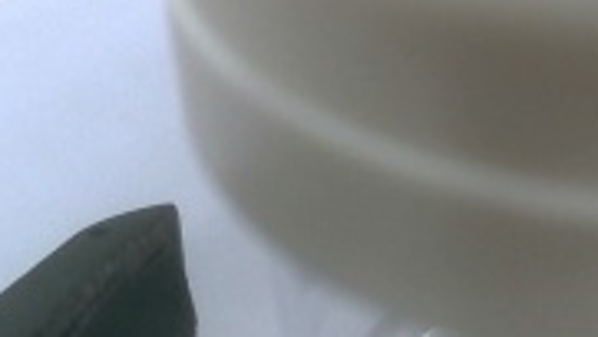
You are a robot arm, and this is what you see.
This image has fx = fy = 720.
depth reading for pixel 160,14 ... 26.3 cm
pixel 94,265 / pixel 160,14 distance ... 19.4 cm
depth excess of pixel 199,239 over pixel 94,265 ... 10.1 cm
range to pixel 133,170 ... 20.2 cm
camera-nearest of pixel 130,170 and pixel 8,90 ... Pixel 130,170
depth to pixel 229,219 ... 18.7 cm
